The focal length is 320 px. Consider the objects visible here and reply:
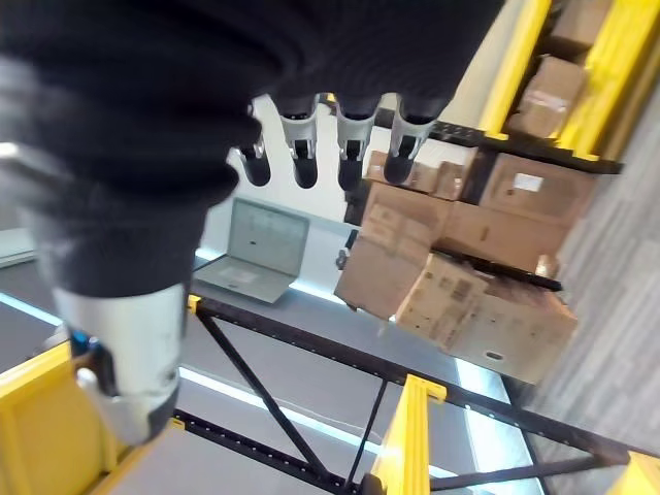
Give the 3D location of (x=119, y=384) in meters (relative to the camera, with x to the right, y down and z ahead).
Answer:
(-0.054, 0.033, 0.089)

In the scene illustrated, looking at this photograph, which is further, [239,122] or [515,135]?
[515,135]

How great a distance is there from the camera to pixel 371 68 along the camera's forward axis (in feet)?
0.26

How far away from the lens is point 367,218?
1263 mm

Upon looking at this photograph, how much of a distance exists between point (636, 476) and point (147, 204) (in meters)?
0.86

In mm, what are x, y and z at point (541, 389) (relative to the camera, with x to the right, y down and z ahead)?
(748, 418, 1072)

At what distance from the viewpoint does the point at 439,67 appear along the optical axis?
81 millimetres

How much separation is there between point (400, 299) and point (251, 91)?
1244 mm

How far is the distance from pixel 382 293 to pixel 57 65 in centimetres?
127.1

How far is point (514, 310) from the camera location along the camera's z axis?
3.493 feet

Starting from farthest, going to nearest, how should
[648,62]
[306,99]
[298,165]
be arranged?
[648,62]
[298,165]
[306,99]

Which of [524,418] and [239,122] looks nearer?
[239,122]

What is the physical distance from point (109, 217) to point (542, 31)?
1.56 meters

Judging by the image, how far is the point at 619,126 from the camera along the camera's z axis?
1048 millimetres

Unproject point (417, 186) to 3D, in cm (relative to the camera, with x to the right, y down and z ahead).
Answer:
(45.5, -34.0, 144.6)

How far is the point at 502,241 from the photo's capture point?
129.9cm

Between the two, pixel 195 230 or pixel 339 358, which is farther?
pixel 339 358

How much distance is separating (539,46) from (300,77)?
1492 millimetres

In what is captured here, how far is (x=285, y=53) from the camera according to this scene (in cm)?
6.5

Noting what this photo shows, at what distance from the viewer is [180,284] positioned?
8.8 centimetres

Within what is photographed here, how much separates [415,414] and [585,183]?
3.634 feet

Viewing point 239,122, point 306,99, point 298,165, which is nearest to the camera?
point 239,122

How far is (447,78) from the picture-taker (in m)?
0.09
